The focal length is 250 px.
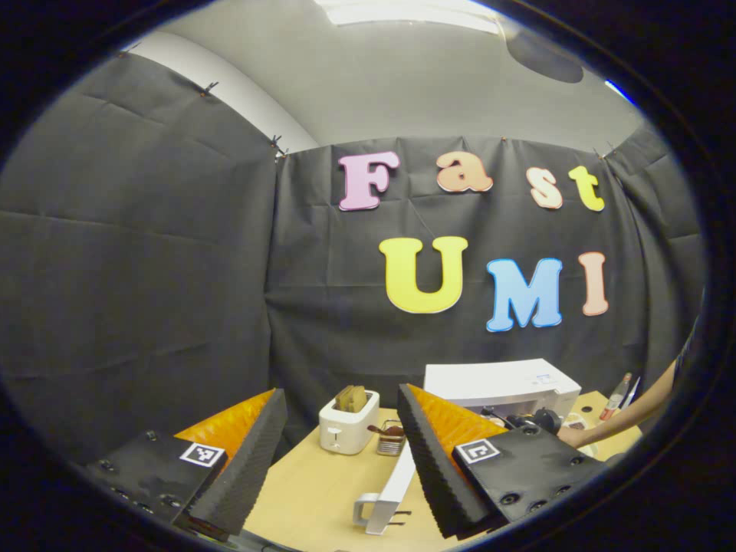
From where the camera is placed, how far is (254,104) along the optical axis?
143.9cm

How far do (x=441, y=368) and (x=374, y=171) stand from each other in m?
1.005

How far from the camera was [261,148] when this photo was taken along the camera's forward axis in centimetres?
101.2

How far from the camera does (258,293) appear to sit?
3.152ft

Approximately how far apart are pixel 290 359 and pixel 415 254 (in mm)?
739

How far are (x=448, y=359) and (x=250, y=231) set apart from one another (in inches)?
39.68

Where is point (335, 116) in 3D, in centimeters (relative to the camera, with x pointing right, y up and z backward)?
(-28.8, 194.5, -210.0)

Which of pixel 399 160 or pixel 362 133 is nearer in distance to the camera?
pixel 399 160

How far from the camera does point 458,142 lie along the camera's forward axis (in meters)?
1.024

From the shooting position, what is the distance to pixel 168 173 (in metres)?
0.525

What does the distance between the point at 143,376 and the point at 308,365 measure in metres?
0.678

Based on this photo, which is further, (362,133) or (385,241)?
(362,133)

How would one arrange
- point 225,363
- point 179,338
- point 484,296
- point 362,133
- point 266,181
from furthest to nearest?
point 362,133 > point 266,181 > point 484,296 > point 225,363 > point 179,338

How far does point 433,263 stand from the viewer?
955mm

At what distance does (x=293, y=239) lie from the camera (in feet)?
3.499

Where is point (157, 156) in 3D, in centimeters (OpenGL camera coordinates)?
(-64.7, 44.3, -46.6)

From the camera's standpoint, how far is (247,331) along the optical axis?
33.96 inches

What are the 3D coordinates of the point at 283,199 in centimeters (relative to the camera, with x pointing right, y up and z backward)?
(-41.1, 43.3, -110.8)

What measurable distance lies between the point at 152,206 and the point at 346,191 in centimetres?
83.0

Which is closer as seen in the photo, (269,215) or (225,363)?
(225,363)

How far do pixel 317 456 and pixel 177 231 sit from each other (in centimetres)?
89.8

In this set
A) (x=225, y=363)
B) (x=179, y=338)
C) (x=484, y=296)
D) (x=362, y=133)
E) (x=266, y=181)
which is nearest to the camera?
(x=179, y=338)

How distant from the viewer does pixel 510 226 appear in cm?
90.7
